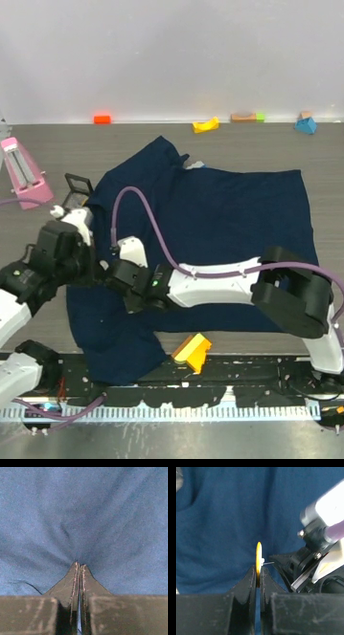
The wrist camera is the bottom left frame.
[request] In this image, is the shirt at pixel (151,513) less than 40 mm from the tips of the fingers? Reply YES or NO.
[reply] NO
